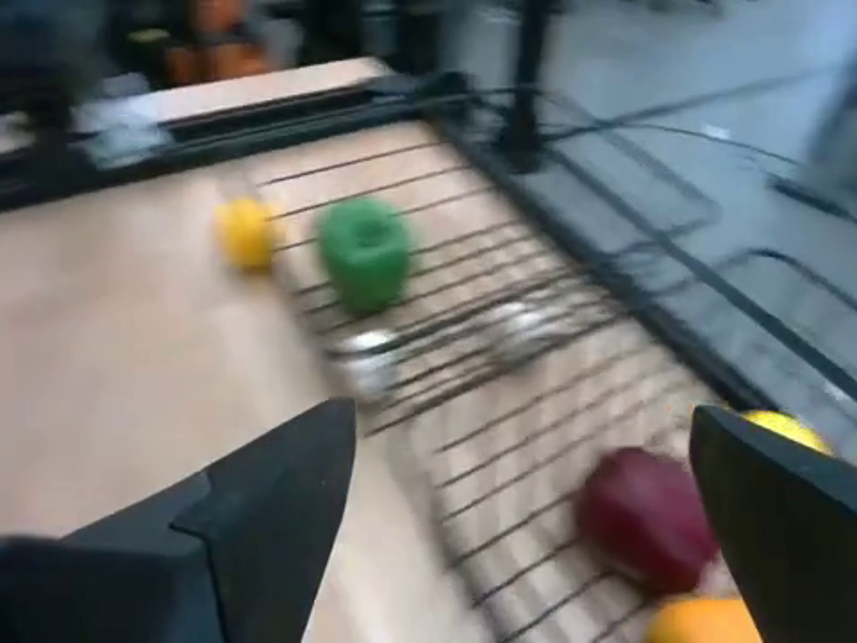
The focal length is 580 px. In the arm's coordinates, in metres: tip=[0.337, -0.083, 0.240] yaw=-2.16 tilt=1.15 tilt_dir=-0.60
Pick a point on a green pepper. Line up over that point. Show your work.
Green pepper: pixel (361, 233)
Spot straight below the gripper: below the picture
Error right in the picture ≈ -0.090 m
Error up in the picture ≈ 0.286 m
Picture right, in the arm's axes = (cos(yaw), sin(yaw)) = (cos(-2.16), sin(-2.16)) = (-0.556, -0.831)
Picture up, in the arm's axes = (-sin(yaw), cos(yaw)) = (0.831, -0.556)
Move = error right * picture right + error up * picture up = -0.090 * (-0.556, -0.831) + 0.286 * (0.831, -0.556) = (0.288, -0.084) m
New position = tip + move = (0.337, -0.083) + (0.288, -0.084) = (0.625, -0.167) m
Length of the move = sqrt(0.288^2 + (-0.084)^2) = 0.300 m
Lined up before the move (within 0.02 m)? 0.300 >= 0.02, so no
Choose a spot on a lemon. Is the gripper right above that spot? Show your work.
Lemon: pixel (247, 233)
Spot straight below the gripper: below the picture
Error right in the picture ≈ -0.193 m
Error up in the picture ≈ 0.323 m
Picture right, in the arm's axes = (cos(yaw), sin(yaw)) = (cos(-2.16), sin(-2.16)) = (-0.556, -0.831)
Picture up, in the arm's axes = (-sin(yaw), cos(yaw)) = (0.831, -0.556)
Move = error right * picture right + error up * picture up = -0.193 * (-0.556, -0.831) + 0.323 * (0.831, -0.556) = (0.376, -0.019) m
New position = tip + move = (0.337, -0.083) + (0.376, -0.019) = (0.713, -0.102) m
Length of the move = sqrt(0.376^2 + (-0.019)^2) = 0.376 m
Lined up (within 0.02 m)? 0.376 >= 0.02, so no
